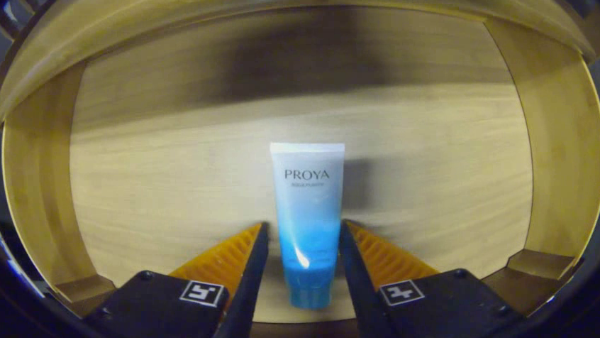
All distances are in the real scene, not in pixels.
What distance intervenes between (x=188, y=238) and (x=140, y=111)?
0.13m

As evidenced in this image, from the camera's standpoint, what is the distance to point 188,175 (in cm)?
15.4

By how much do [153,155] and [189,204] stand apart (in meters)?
0.05

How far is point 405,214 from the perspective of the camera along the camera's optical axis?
0.491ft

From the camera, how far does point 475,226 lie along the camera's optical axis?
0.481ft

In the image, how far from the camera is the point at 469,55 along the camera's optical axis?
5.51 inches

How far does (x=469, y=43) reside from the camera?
139 millimetres

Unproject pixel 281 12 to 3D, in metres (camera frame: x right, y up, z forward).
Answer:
(-0.017, 0.143, 0.142)

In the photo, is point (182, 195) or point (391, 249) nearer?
point (391, 249)

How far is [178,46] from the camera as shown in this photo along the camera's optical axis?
5.75 inches

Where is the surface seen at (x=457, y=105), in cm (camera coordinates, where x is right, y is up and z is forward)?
(12.8, 5.4, 14.6)

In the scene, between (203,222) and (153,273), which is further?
(203,222)

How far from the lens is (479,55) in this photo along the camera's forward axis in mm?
139

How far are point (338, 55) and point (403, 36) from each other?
0.06 m

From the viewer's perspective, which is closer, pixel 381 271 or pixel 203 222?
pixel 381 271

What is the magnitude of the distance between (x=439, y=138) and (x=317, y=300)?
0.16 m

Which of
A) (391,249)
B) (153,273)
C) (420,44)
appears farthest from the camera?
(420,44)

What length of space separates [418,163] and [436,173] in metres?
0.02

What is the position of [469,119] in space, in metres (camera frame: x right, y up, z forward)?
(0.140, 0.041, 0.145)

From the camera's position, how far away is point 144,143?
15.4 centimetres

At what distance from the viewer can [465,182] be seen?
0.482ft

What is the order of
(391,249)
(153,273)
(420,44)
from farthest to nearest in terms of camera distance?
(420,44)
(391,249)
(153,273)

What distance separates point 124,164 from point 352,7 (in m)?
0.25
